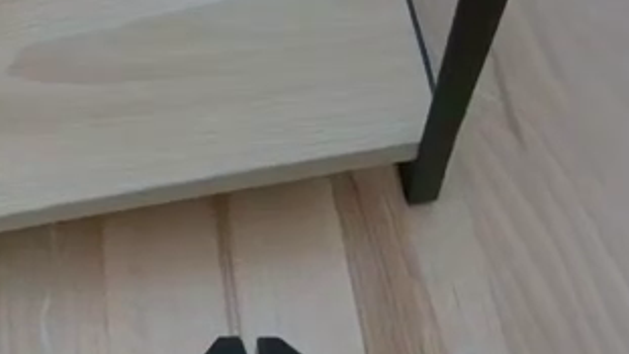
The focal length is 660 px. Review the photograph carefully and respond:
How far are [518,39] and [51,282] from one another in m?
0.211

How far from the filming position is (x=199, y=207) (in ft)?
0.854

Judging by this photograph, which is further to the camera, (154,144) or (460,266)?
(460,266)

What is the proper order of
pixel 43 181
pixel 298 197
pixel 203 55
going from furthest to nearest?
pixel 298 197
pixel 203 55
pixel 43 181

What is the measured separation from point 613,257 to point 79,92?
7.75 inches

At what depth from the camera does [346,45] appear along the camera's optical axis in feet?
0.775

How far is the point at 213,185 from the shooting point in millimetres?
220

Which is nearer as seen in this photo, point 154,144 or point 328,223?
point 154,144

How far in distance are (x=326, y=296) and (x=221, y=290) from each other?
3.9cm

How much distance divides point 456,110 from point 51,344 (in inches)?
6.57

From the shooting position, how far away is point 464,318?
23.7 cm

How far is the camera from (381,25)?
0.785 feet

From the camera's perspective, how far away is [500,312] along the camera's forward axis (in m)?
0.237

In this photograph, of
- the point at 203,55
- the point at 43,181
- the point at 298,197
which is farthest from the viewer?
the point at 298,197

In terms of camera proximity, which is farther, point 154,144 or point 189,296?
point 189,296

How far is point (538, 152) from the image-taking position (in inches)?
10.42

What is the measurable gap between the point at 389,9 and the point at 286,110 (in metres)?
0.052

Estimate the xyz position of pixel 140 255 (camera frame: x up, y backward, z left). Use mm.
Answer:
(-31, -251, 69)

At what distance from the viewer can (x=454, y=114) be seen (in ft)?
0.658

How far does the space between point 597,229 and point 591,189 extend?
16 mm

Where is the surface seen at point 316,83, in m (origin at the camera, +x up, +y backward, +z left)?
(0.031, -0.230, 0.001)

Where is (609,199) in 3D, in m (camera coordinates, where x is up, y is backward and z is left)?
(-0.009, -0.255, -0.103)

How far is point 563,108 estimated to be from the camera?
27.3cm
